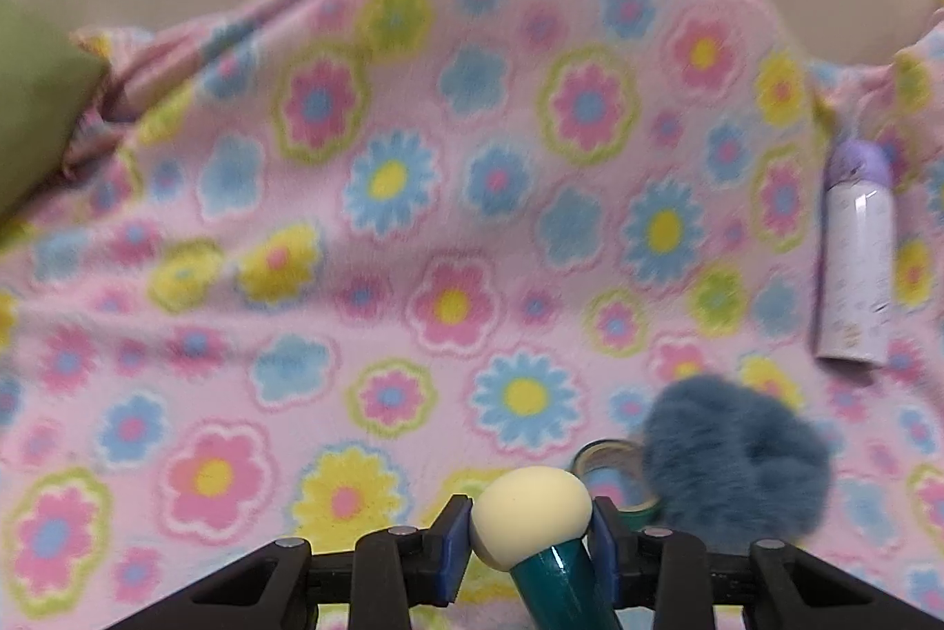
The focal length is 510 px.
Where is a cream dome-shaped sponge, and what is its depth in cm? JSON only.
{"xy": [530, 507], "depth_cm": 13.3}
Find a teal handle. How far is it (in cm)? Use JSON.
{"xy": [565, 593], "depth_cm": 12.6}
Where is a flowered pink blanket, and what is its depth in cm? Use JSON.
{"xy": [392, 249], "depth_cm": 30.2}
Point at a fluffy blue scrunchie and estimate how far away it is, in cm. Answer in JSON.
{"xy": [737, 470], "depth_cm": 22.7}
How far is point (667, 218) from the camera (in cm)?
33.9
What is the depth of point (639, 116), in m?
0.309
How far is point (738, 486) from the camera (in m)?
0.224
